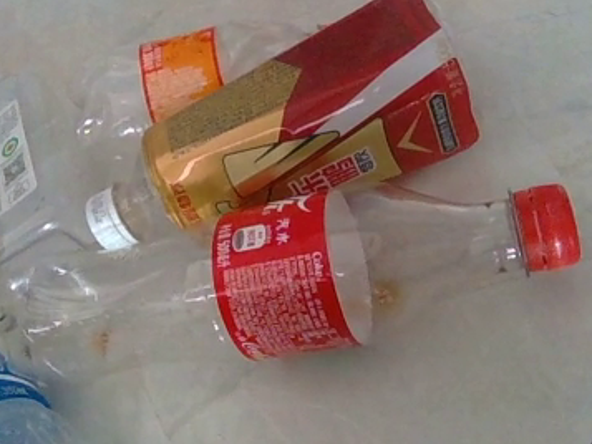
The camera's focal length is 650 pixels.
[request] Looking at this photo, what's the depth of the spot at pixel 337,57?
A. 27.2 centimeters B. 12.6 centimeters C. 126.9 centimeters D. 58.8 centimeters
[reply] A.
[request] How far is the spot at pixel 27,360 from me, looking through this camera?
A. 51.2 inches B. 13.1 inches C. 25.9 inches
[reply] B.
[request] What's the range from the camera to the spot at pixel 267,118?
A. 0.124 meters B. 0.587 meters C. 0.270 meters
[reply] C.
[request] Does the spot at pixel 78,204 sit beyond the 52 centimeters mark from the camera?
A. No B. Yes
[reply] A.
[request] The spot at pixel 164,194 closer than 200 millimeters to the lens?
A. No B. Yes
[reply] A.
